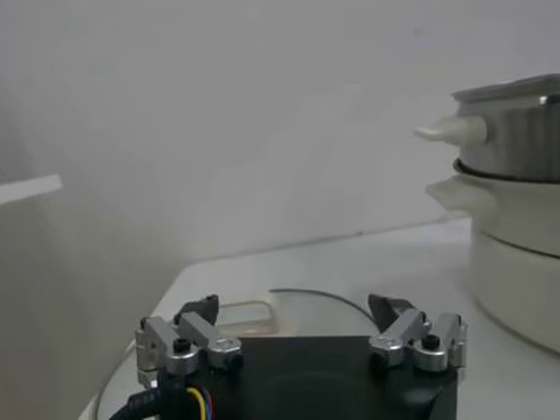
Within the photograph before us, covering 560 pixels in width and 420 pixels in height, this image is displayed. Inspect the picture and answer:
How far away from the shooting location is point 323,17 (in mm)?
609

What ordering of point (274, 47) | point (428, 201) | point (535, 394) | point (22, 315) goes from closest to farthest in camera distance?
point (535, 394)
point (274, 47)
point (428, 201)
point (22, 315)

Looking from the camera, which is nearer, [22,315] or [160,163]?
[160,163]

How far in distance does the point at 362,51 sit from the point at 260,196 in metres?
0.29

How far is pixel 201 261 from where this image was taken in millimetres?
704

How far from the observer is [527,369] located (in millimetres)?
297

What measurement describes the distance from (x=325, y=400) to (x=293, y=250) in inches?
21.40

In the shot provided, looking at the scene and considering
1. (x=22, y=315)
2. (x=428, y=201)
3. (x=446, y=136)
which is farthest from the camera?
(x=22, y=315)

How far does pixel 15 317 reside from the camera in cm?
73.5

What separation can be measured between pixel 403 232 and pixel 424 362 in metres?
0.54

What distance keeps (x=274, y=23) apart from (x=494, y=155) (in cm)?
43.7

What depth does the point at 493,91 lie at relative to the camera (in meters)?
0.30

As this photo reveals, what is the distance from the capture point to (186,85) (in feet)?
2.08

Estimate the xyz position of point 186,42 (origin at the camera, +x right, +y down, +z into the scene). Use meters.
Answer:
(-0.154, -0.275, 0.618)

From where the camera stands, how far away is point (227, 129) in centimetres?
64.9

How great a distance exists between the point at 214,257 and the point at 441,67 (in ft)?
1.67

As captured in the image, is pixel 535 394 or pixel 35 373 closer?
pixel 535 394

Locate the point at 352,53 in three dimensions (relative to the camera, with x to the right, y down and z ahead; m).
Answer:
(0.119, -0.256, 0.620)

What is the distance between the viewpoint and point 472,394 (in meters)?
0.28

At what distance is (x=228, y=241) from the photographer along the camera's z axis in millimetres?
696

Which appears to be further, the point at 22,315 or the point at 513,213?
the point at 22,315

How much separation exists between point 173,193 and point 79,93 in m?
0.23

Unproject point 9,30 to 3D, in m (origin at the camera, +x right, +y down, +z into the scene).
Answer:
(-0.449, -0.298, 0.614)
